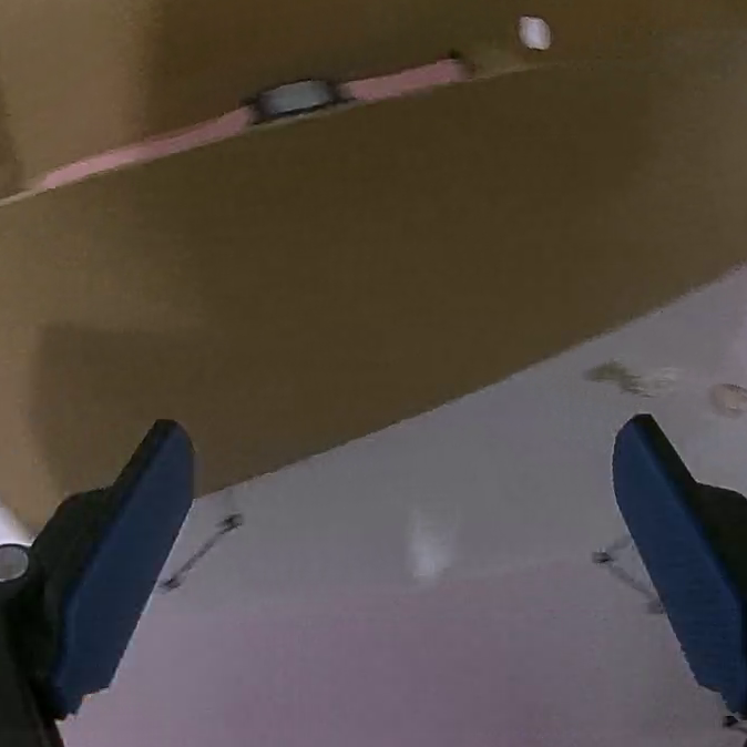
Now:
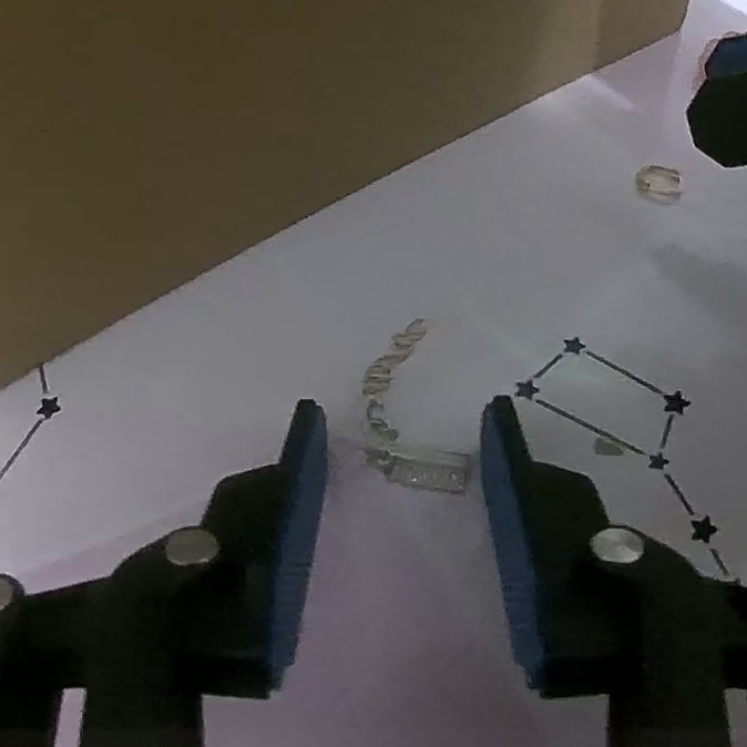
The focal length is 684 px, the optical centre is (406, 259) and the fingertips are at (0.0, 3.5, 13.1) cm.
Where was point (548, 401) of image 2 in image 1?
[617, 568]
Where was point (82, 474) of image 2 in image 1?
[256, 577]
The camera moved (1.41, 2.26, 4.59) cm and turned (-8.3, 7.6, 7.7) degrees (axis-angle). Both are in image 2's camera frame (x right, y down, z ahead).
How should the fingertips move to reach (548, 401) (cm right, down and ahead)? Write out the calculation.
Match in image 1: (617, 568)
Lens distortion: too large to triangulate
Estimated depth: about 13.2 cm
Right of the camera = (x - centre x) * depth / focal length = (548 - 406) * 13.2 / 684 = 2.7 cm
Down from the camera = (y - centre y) * depth / focal length = (401 - 259) * 13.2 / 684 = 2.7 cm
From the fingertips = (right, down, depth) - fingertips = (2.7, 2.7, 13.2) - (0.0, 3.5, 13.1) = (2.7, -0.8, 0.1) cm
If I closed now, would that point be between the fingertips? maybe
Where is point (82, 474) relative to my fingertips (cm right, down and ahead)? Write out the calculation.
Match in image 1: (256, 577)
Lens distortion: too large to triangulate
Estimated depth: about 12.2 cm
Right of the camera: about -6.6 cm
Down from the camera: about 4.4 cm
From the fingertips = (right, down, depth) - fingertips = (-6.6, 4.4, 12.2) - (0.0, 3.5, 13.1) = (-6.6, 0.9, -0.9) cm
If I closed now, would that point be between the fingertips? no
